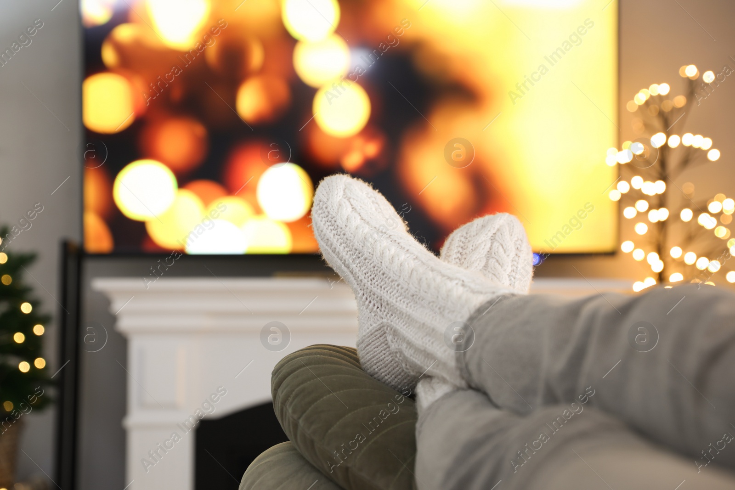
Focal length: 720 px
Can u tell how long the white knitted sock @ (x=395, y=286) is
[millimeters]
250 millimetres
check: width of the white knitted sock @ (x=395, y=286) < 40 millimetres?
no
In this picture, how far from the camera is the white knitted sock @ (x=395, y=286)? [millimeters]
723 millimetres
